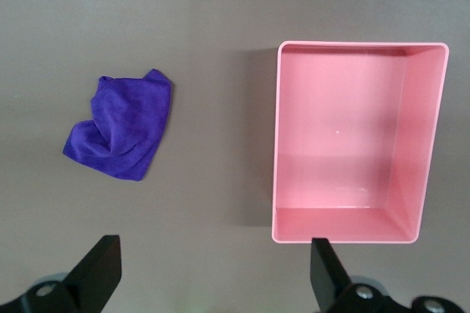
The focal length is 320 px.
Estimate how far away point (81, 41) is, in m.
0.548
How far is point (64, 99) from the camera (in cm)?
57.4
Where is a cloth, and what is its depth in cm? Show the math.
Location: (116, 143)
Endpoints: (99, 171), (143, 78)
Apparent size = sqrt((143 - 99)**2 + (171 - 78)**2) = 103 px
Physical size ~ 19.0 cm
Distance from the camera = focal length * physical size / apparent size = 320 * 19.0 / 103 = 59.0 cm
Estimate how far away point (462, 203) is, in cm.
61.8
